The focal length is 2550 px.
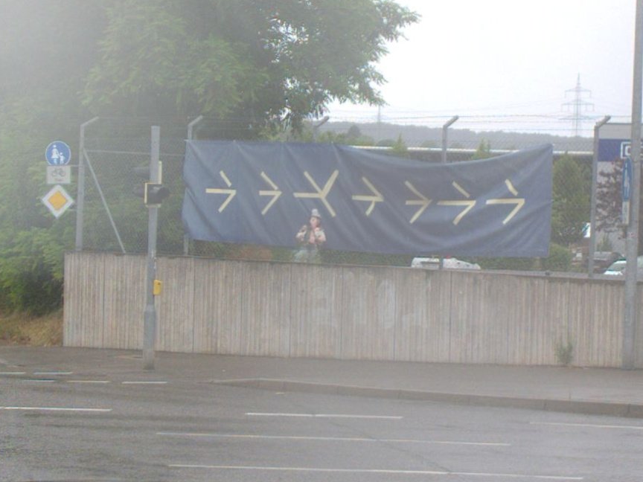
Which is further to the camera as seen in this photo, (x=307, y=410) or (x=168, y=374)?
(x=168, y=374)

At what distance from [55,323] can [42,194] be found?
2.49 meters

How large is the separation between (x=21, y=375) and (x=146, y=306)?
715cm

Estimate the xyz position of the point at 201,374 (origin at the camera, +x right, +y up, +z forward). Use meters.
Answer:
(-1.53, -1.69, 32.40)

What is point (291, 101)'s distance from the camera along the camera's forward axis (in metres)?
43.6

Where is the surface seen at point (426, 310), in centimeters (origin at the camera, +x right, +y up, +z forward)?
(145, -95, 3523)

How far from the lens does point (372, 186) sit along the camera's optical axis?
36.1m

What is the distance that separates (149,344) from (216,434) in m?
16.8

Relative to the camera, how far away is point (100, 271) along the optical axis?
131 ft

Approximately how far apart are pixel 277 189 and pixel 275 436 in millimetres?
15684

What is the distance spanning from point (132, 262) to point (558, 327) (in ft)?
27.5

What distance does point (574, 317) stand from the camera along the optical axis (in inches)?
1319

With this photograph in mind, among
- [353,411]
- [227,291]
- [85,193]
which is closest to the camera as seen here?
[353,411]

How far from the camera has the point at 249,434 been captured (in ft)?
73.5

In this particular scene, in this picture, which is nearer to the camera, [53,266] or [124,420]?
[124,420]

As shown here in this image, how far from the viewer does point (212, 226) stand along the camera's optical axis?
38.3 meters

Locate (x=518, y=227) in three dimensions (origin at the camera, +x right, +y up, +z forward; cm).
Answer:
(263, 19, 3424)

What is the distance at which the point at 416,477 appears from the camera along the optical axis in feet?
59.2

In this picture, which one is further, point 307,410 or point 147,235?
point 147,235

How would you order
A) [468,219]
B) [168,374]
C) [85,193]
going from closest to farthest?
[168,374]
[468,219]
[85,193]

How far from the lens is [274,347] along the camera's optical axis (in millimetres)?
37286

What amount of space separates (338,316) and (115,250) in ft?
15.7

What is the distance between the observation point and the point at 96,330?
3998cm
